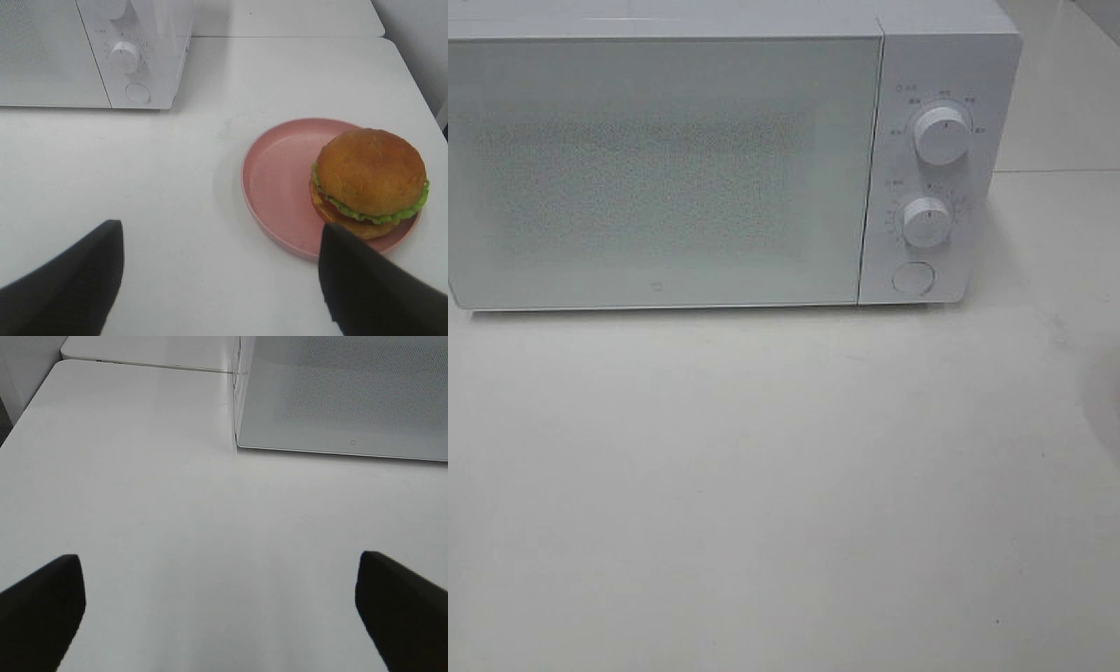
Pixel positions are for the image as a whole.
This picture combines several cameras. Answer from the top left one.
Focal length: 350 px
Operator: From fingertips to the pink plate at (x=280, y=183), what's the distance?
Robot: 12.8 inches.
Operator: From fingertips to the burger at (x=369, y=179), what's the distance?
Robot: 10.0 inches.
